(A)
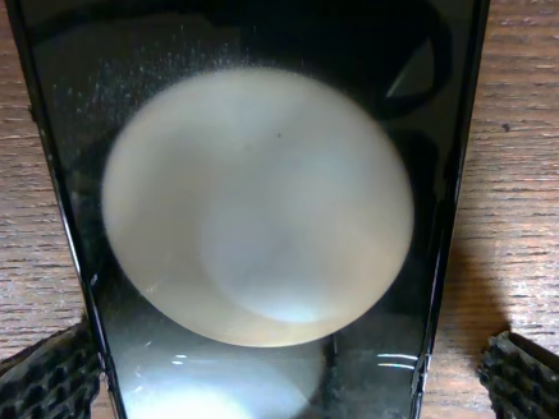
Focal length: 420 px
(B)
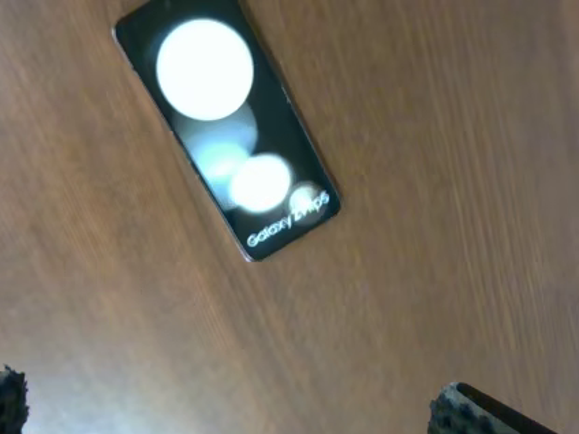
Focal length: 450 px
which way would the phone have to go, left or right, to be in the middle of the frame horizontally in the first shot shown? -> left
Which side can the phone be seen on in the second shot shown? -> left
